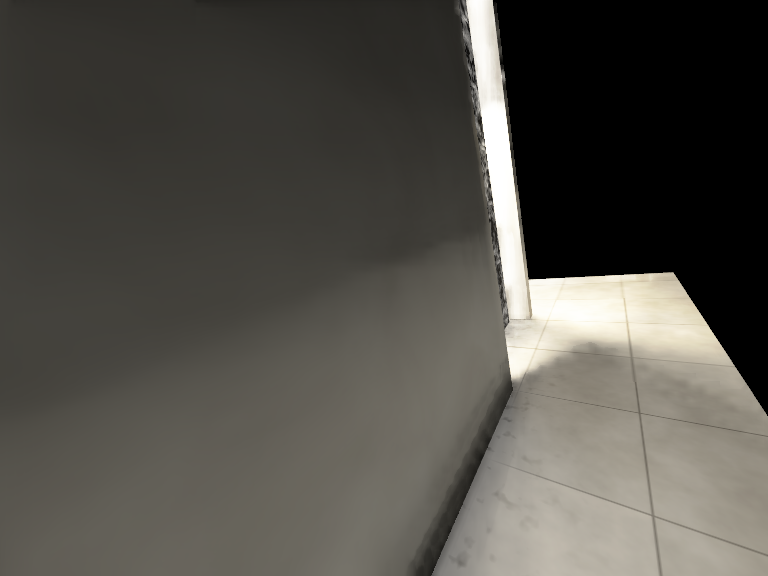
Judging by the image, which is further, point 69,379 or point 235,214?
point 235,214

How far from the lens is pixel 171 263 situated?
0.984ft

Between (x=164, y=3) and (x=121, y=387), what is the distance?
0.405 metres

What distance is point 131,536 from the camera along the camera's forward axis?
0.268m

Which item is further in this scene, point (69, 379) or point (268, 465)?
point (268, 465)

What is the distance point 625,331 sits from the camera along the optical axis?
1.503 metres

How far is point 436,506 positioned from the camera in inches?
27.73

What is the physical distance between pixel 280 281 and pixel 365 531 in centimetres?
47.8

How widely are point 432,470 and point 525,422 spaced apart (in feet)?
1.820

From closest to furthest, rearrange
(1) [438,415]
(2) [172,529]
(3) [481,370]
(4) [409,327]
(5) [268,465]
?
1. (2) [172,529]
2. (5) [268,465]
3. (4) [409,327]
4. (1) [438,415]
5. (3) [481,370]

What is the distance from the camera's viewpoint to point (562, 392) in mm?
1169

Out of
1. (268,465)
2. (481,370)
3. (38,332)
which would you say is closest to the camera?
(38,332)

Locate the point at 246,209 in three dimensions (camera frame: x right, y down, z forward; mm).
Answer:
(-179, -102, 364)

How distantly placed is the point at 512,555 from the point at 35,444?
0.908 metres

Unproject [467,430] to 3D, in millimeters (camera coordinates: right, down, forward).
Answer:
(257, 439, 864)

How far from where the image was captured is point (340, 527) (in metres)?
0.464

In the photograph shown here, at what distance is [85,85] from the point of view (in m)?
0.255

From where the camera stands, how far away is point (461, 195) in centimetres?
89.5

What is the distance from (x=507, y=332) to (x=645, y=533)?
118.4 cm

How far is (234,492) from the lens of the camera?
1.115 feet

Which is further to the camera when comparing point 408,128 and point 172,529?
point 408,128

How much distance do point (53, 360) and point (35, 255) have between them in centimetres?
8.8

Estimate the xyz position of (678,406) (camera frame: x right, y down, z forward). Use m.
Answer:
(1.027, 0.413, 0.977)
